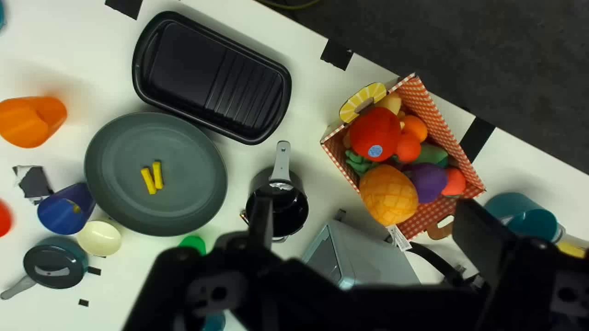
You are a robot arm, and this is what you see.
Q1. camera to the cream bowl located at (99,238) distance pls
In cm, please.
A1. It's roughly 66.7 cm from the lens.

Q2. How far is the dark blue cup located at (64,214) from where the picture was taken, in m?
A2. Approximately 0.584 m.

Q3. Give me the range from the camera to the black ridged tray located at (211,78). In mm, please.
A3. It's roughly 572 mm from the lens.

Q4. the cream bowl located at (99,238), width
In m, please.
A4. Roughly 0.083 m.

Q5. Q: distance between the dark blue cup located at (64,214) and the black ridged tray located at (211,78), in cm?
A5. Roughly 34.7 cm.

